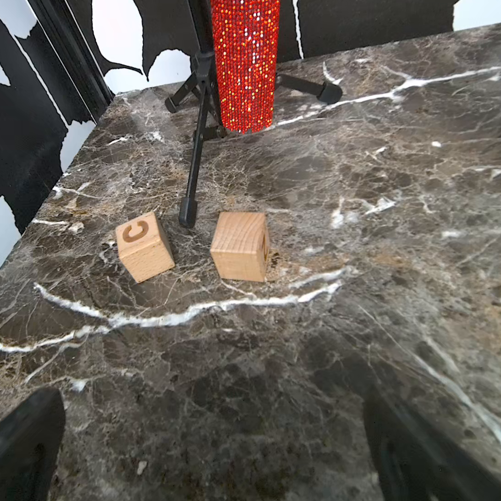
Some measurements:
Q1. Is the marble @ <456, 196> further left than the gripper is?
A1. no

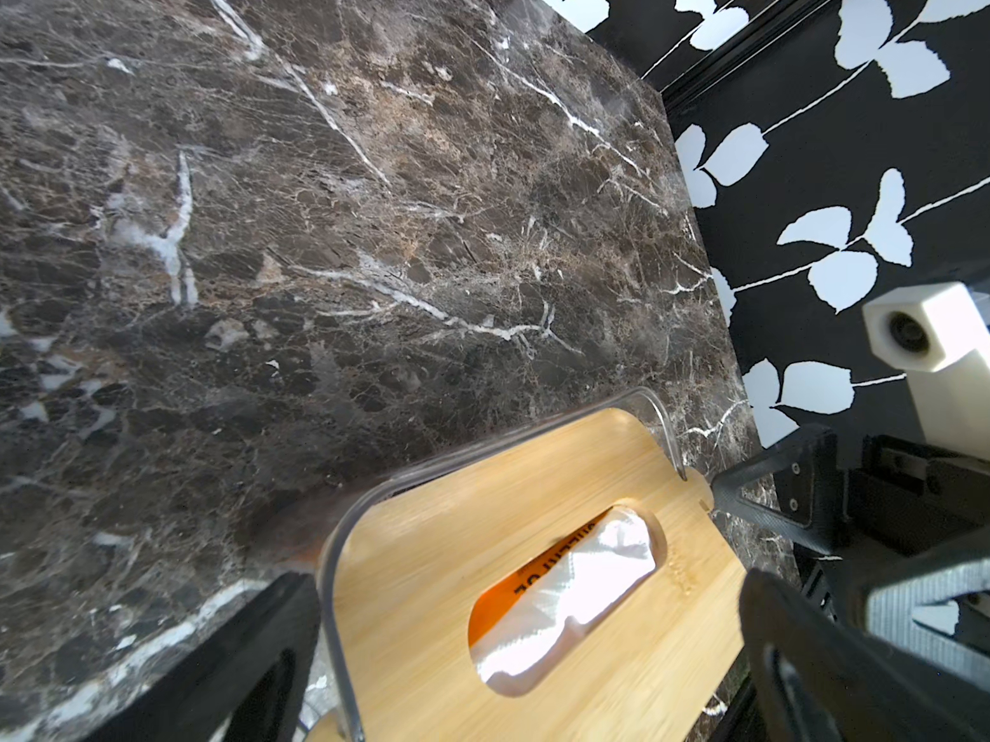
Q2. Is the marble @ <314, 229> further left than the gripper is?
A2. yes

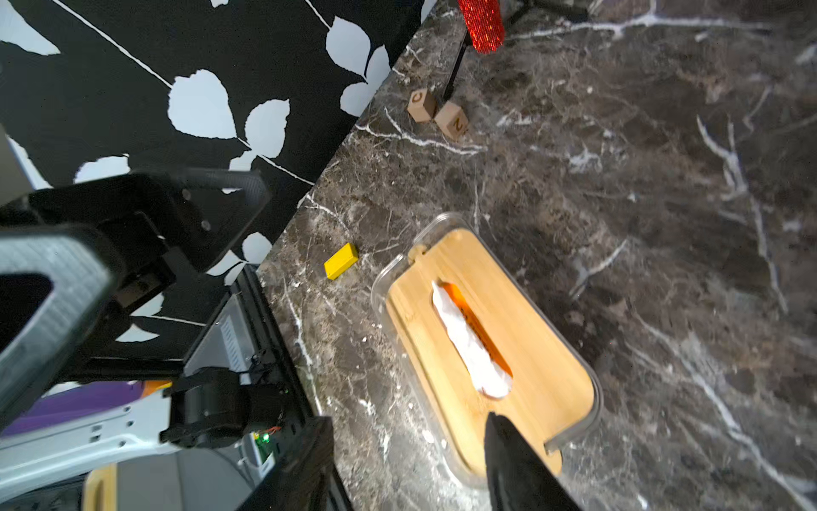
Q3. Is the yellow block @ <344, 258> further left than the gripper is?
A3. yes

